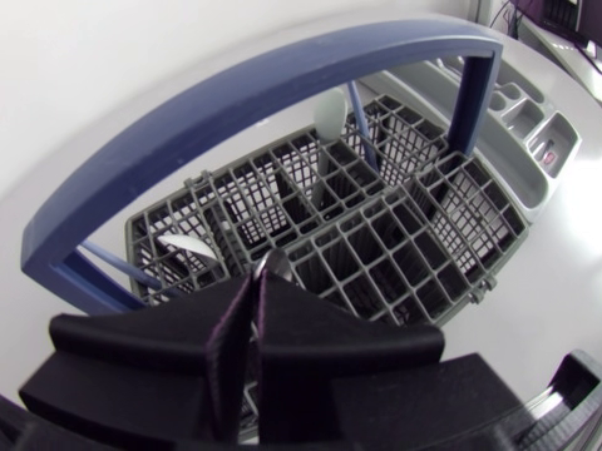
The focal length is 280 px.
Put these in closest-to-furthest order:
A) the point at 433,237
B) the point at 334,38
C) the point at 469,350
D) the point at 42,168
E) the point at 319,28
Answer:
the point at 334,38 < the point at 433,237 < the point at 469,350 < the point at 42,168 < the point at 319,28

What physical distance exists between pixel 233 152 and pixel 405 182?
0.251 m

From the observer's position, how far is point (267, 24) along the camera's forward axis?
516 millimetres

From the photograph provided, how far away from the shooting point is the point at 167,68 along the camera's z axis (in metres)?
0.464

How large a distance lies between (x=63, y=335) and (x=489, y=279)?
0.558 ft

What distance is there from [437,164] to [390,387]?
0.150 metres

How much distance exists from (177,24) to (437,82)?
1.547 feet

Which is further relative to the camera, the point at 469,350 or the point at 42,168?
the point at 42,168

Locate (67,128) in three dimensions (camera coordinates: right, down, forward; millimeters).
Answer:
(-470, -192, 407)

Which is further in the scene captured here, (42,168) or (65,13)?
(42,168)

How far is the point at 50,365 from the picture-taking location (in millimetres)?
31

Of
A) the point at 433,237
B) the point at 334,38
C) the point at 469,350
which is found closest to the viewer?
the point at 334,38

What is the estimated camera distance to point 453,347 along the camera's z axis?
214 mm

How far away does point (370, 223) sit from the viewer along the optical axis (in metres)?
0.140

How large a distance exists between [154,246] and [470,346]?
0.269 meters

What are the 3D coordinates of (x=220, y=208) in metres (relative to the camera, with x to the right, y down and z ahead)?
(-0.048, -0.010, 0.164)

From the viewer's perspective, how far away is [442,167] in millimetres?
160

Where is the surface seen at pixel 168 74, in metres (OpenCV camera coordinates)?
(-0.265, -0.309, 0.476)

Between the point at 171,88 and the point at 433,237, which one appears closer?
the point at 433,237

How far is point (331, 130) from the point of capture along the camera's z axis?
6.81 inches

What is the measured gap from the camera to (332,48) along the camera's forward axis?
6.1 cm

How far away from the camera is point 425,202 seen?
0.507 feet

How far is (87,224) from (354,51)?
7.9 cm
